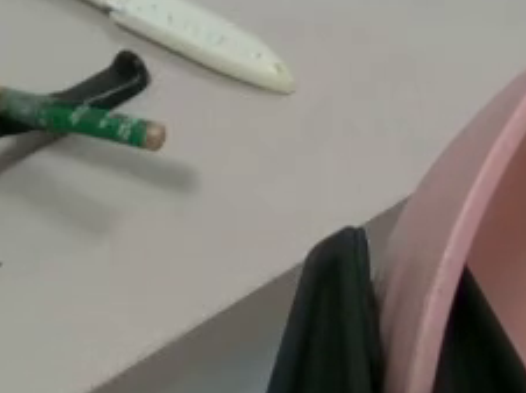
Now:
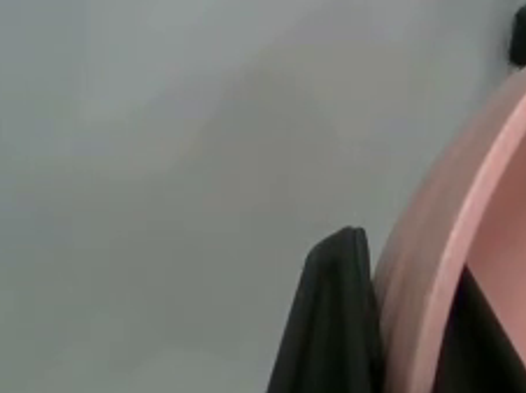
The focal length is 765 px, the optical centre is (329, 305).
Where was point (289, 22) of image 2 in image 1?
out of view
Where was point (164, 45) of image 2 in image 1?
out of view
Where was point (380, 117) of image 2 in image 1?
out of view
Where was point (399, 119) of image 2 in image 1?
out of view
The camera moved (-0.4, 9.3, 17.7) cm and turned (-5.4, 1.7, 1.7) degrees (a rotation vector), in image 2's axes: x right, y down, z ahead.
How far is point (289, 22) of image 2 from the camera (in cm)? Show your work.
Match in image 1: out of view, so can't triangulate
Depth ≈ 17.0 cm
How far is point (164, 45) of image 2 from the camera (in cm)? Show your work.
Match in image 1: out of view, so can't triangulate
Depth ≈ 15.2 cm
